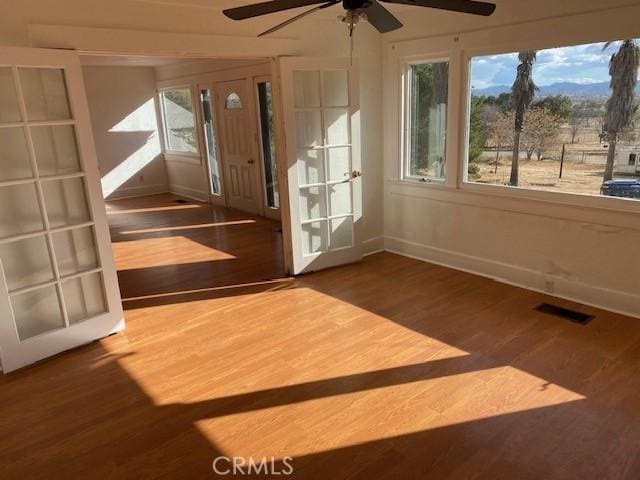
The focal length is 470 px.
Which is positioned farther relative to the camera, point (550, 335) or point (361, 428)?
point (550, 335)

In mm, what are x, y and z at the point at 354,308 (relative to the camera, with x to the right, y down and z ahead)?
(294, 584, 3988)

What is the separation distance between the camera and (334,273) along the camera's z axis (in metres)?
4.84

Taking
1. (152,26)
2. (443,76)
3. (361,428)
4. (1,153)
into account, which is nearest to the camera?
(361,428)

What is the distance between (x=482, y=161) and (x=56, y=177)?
3606 mm

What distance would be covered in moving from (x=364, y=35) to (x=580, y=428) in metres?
3.98

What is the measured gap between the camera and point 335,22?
4.57 metres

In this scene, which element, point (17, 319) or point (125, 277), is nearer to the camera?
point (17, 319)

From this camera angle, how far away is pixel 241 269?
5078 mm

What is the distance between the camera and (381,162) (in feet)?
17.4

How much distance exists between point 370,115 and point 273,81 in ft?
3.99

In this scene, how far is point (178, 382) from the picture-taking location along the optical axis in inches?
119

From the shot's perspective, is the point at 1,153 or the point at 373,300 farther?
the point at 373,300

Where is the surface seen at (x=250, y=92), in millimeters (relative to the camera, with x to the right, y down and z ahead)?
(-1056, -2241, 7109)

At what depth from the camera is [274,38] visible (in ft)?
13.8

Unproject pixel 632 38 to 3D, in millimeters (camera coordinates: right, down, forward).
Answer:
(2198, -1417, 3291)

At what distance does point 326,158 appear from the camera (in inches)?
186

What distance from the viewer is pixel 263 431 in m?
2.53

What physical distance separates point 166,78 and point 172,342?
6970 mm

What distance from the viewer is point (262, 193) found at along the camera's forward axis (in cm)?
742

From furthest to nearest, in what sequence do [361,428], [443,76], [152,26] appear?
[443,76] → [152,26] → [361,428]

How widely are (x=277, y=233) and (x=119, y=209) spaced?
363 cm

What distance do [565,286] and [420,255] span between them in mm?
1552
